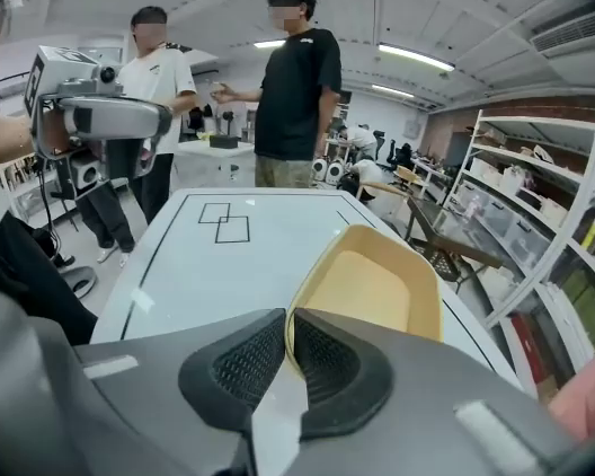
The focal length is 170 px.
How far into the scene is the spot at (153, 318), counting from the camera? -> Maybe 181 mm.
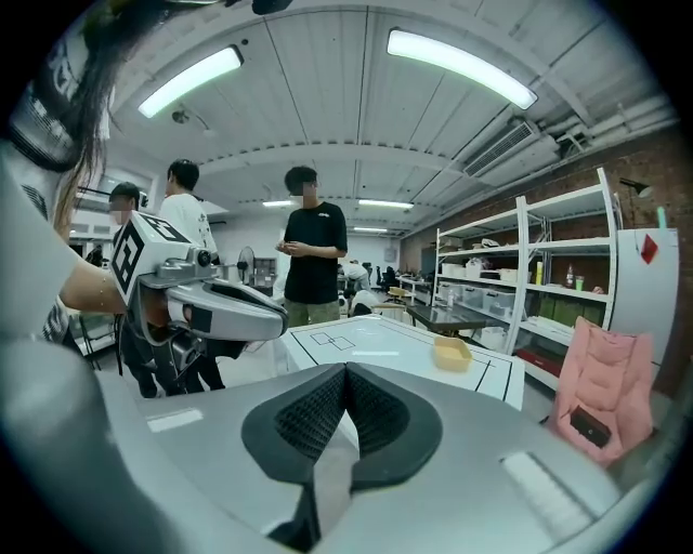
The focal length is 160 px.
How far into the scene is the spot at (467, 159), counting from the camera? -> Maybe 1963 mm.
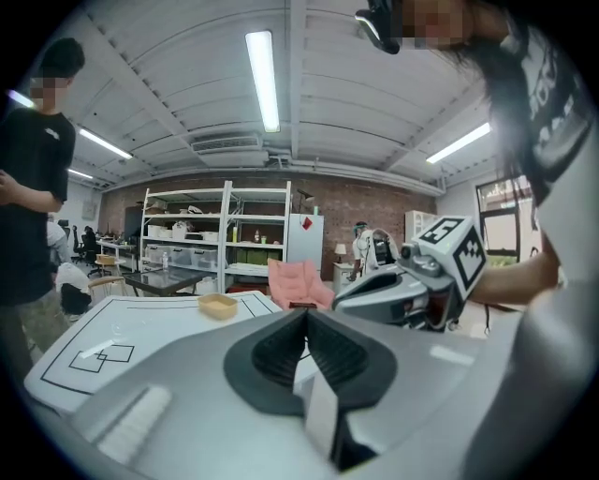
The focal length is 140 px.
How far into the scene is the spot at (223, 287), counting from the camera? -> Maybe 2054 mm.
